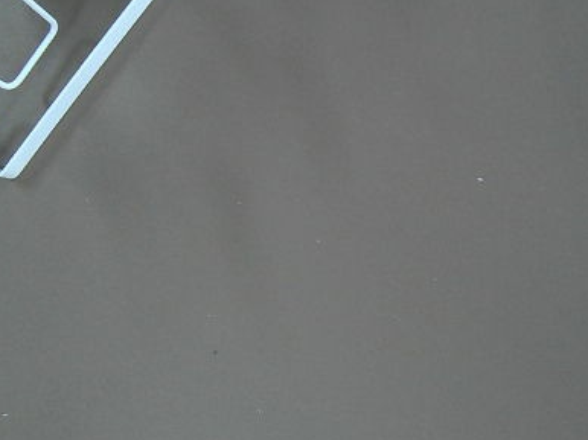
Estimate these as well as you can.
Question: What's the range from the camera to the spot at pixel (393, 323) (centimeters)? Digits only.
Answer: 36.0

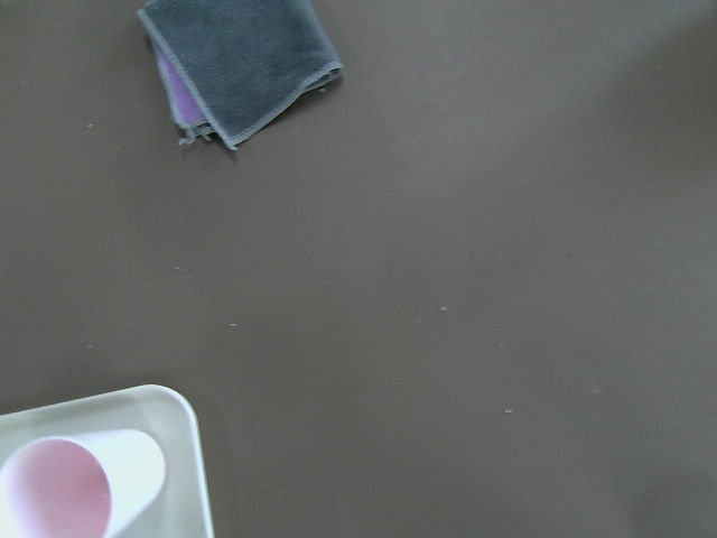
Question: What's the range from the camera to the spot at pixel (89, 27) (centimeters)? Digits only.
Answer: 42.1

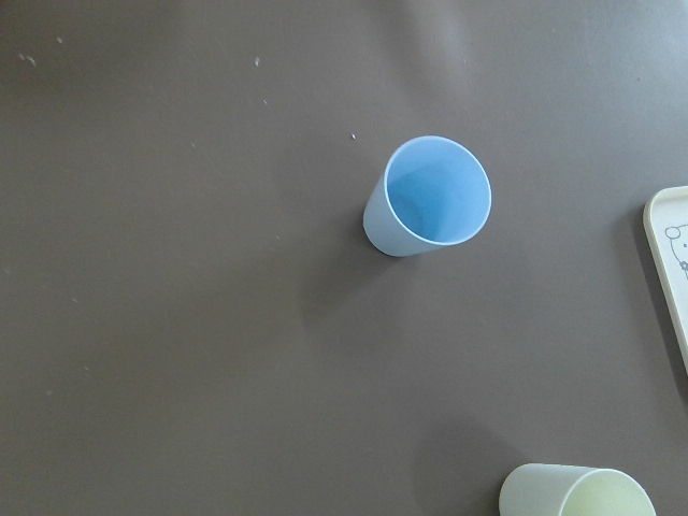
Question: What's the range from the camera to the spot at pixel (300, 90) (centimeters)? Digits only.
Answer: 41.0

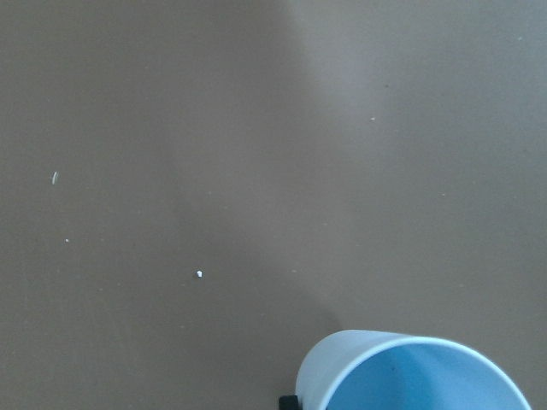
Question: What's the range from the camera to the spot at pixel (306, 24) (centimeters)? Digits only.
Answer: 25.2

